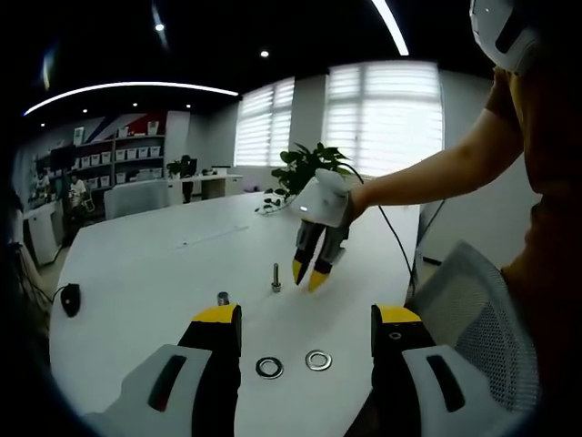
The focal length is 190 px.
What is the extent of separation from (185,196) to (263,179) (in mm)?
1499

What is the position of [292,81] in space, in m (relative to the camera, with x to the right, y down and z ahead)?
(-0.136, -2.582, 2.833)

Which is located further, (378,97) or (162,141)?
(162,141)

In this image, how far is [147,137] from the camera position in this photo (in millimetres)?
3140

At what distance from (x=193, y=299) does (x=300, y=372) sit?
0.23m

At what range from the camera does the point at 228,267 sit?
0.43 metres

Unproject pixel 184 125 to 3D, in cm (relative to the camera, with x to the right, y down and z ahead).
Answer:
(-308.4, -260.5, 397.9)

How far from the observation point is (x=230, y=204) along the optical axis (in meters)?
1.05

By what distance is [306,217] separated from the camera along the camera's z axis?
25.8 cm

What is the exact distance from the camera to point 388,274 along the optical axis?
43.8 cm

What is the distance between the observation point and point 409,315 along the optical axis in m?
0.09

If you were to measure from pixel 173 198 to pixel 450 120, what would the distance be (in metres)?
3.66

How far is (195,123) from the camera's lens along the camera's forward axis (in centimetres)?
434.4

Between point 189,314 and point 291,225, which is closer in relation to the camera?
point 189,314

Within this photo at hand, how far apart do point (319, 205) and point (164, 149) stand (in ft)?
16.78

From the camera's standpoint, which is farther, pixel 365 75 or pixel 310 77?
pixel 310 77

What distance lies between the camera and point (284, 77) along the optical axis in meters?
2.87
